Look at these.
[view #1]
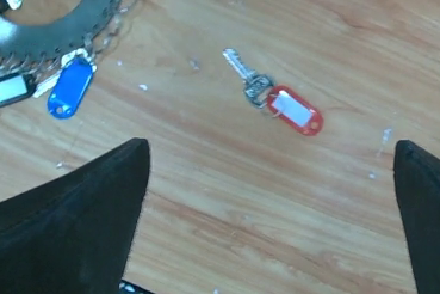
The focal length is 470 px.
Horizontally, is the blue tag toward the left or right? left
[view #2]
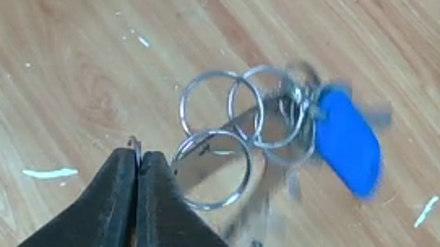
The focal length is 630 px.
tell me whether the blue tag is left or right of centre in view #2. right
